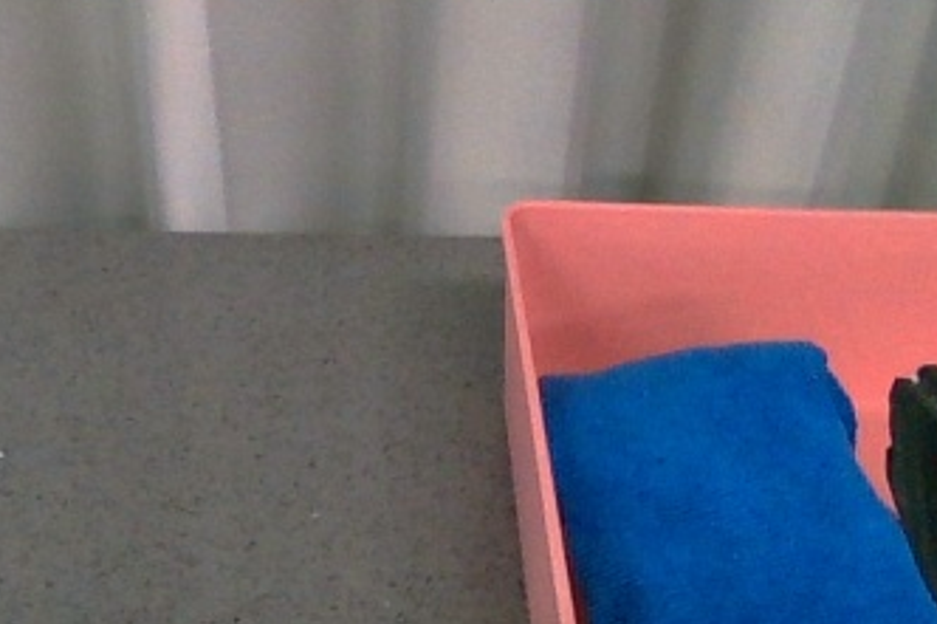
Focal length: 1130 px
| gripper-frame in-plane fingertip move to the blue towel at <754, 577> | 132 mm right / 220 mm down. |
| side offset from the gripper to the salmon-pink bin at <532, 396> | 70 mm right. |
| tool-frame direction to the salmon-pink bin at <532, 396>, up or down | Down. |
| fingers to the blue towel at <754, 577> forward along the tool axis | 160 mm. |
